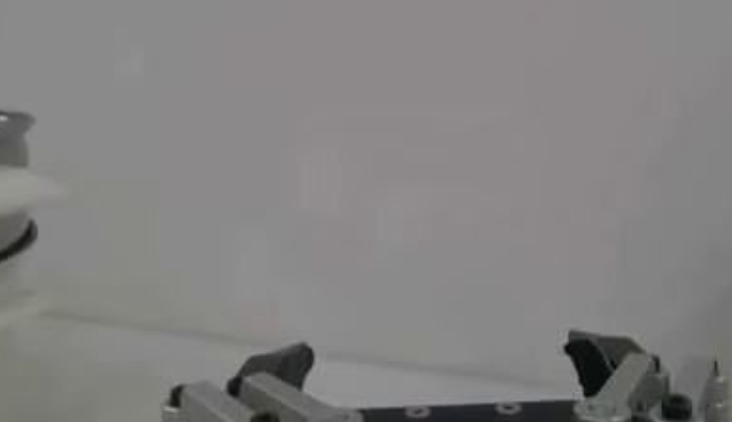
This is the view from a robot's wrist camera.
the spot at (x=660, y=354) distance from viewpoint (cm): 58
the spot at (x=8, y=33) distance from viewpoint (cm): 64
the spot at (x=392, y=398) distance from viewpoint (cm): 56
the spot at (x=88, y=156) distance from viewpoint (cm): 65
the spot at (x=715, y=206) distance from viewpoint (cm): 54
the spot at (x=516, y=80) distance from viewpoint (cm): 55
